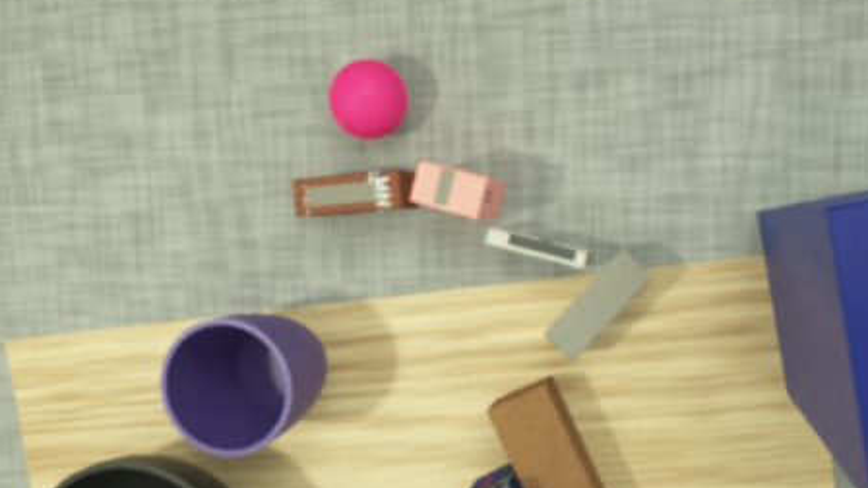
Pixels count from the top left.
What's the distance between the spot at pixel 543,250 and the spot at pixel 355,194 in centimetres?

9.8 cm

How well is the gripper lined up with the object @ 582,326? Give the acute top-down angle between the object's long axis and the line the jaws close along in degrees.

50°

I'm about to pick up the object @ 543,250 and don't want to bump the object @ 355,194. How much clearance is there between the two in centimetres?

4.4 cm

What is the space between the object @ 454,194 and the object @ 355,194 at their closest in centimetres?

1.0 cm

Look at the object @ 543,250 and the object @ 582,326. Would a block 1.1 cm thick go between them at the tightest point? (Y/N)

N

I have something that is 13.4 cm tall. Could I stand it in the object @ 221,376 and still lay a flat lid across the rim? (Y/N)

N

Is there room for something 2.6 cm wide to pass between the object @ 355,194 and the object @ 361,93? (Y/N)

N

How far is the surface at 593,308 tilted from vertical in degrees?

90°

